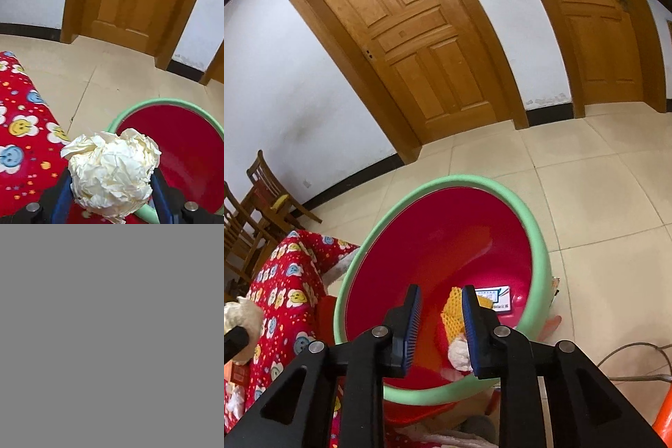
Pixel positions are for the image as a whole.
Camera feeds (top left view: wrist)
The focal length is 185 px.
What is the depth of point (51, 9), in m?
1.271
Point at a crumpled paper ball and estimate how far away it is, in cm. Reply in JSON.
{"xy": [112, 173], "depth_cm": 8.7}
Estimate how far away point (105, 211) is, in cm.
9.0
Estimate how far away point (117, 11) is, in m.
1.425
